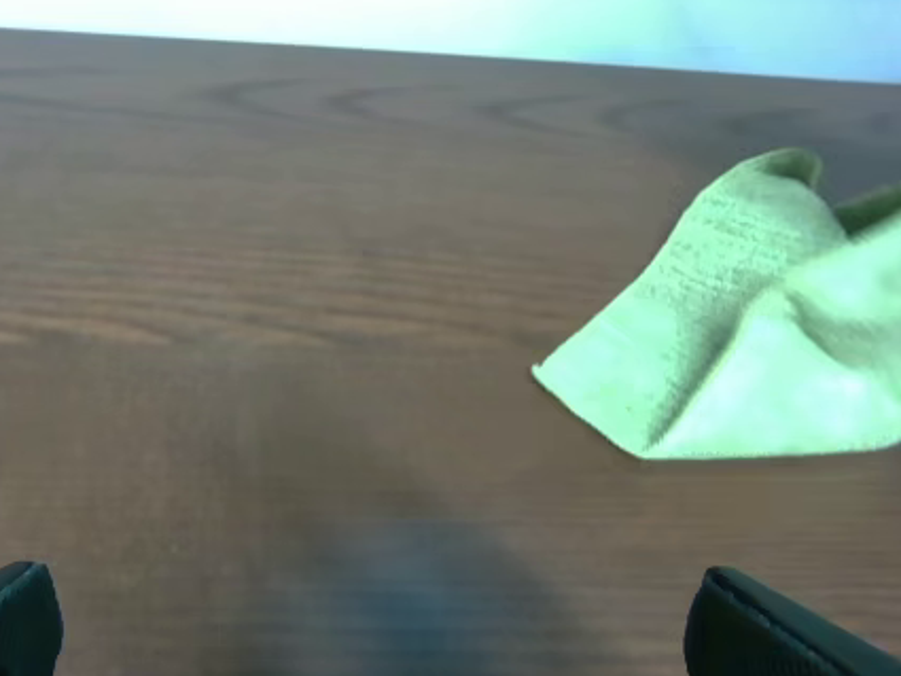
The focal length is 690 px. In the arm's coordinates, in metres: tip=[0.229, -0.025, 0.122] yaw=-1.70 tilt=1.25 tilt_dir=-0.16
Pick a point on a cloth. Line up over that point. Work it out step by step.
Cloth: pixel (817, 323)
Going straight down, the gripper lands: below the picture
Offset right in the picture ≈ 0.213 m
Offset up in the picture ≈ 0.188 m
Picture right, in the arm's axes = (cos(yaw), sin(yaw)) = (cos(-1.70), sin(-1.70)) = (-0.129, -0.992)
Picture up, in the arm's axes = (-sin(yaw), cos(yaw)) = (0.992, -0.129)
Move = offset right * picture right + offset up * picture up = 0.213 * (-0.129, -0.992) + 0.188 * (0.992, -0.129) = (0.159, -0.236) m
Target = tip + move = (0.229, -0.025) + (0.159, -0.236) = (0.388, -0.261) m
Length of the move = sqrt(0.159^2 + (-0.236)^2) = 0.285 m
Lined up before the move (within 0.02 m)? 0.285 >= 0.02, so no
